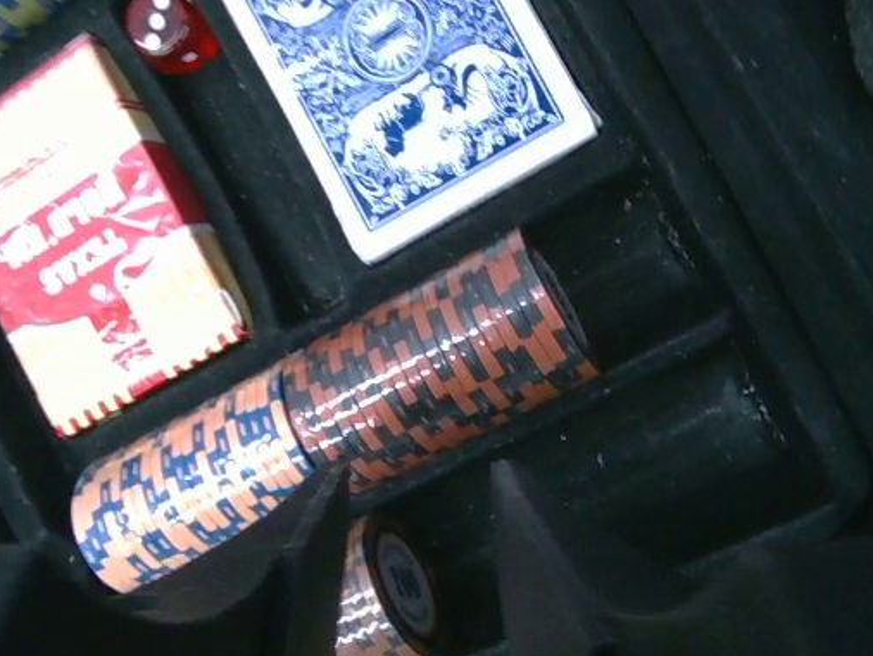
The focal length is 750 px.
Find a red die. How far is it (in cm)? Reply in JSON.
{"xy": [168, 30], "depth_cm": 19.5}
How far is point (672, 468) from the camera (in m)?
0.195
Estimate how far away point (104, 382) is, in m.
0.204
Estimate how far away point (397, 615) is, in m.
0.179
